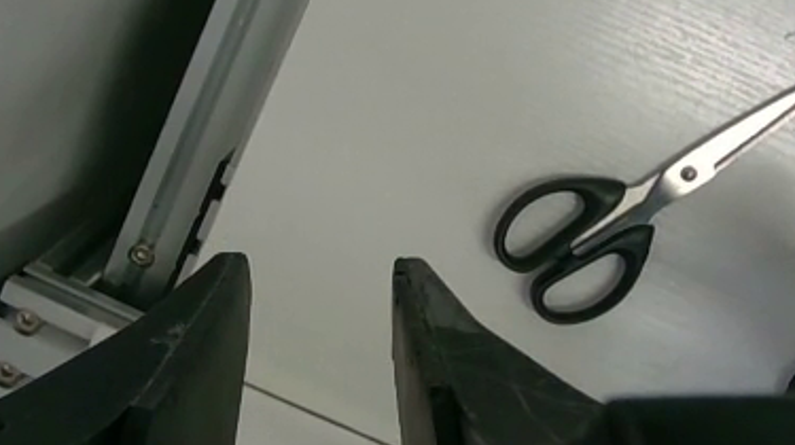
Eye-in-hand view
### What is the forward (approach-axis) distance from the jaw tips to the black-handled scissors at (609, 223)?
12.1 cm

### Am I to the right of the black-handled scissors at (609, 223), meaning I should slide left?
no

